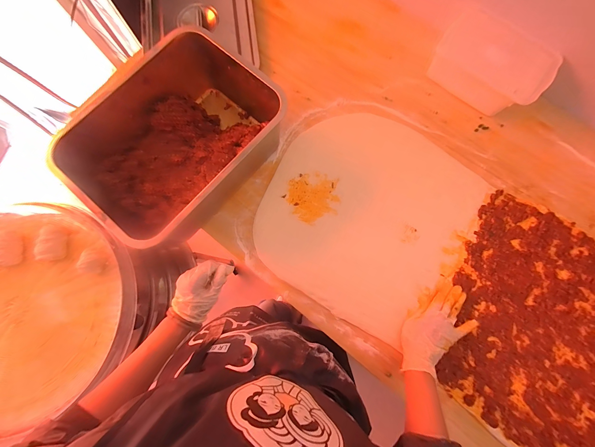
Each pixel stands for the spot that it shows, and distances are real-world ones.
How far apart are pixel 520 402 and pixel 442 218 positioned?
0.399 meters

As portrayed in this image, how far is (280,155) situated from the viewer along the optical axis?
2.093 ft

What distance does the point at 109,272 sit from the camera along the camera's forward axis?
0.590 metres

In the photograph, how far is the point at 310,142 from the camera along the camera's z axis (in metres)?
0.636

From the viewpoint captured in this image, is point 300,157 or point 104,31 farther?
point 104,31

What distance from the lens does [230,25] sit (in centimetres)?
69.6

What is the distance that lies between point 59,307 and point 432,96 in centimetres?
103.9

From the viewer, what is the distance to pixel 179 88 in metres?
0.622

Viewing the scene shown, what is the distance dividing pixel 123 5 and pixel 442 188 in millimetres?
1263

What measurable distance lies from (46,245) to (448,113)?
3.347ft

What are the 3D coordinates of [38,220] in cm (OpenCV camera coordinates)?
(-62.4, -0.8, 62.1)

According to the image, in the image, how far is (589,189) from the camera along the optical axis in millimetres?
677

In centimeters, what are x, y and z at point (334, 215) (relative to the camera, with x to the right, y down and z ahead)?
(8.8, -1.9, 60.6)

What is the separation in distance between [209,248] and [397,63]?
3.621 feet

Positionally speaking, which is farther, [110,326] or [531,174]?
[531,174]

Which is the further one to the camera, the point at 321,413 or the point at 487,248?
the point at 487,248

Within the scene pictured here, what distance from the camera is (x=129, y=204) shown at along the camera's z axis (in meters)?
0.562

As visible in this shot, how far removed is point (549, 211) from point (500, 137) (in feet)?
0.711

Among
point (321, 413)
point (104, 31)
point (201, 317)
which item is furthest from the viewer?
point (104, 31)

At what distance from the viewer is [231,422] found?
232 millimetres

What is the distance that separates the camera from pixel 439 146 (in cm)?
66.0

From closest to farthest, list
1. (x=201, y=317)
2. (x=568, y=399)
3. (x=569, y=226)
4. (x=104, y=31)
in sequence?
1. (x=201, y=317)
2. (x=568, y=399)
3. (x=569, y=226)
4. (x=104, y=31)

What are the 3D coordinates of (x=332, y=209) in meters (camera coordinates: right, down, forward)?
(0.082, -0.033, 0.608)
